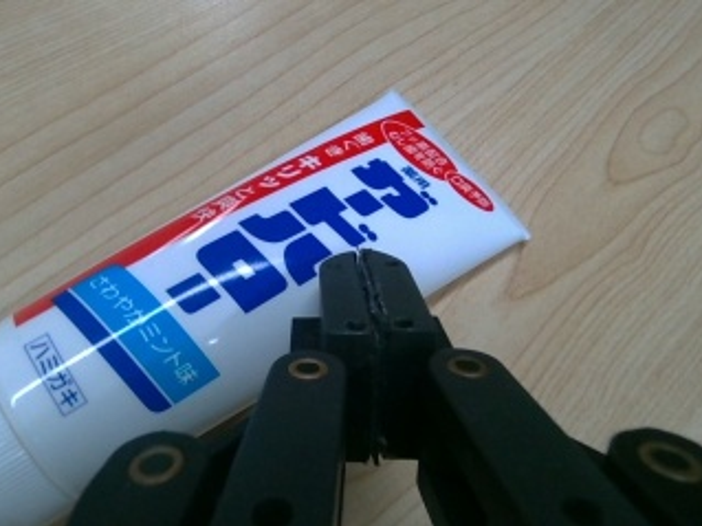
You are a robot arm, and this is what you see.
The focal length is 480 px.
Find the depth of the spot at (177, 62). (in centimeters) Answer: 15.5 cm
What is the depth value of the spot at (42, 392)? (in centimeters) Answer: 9.6 cm
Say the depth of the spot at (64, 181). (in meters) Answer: 0.133 m
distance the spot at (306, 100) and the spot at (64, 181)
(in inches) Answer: 3.1 in
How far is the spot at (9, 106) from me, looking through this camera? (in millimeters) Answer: 140 mm
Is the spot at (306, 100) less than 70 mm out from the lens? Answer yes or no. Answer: No
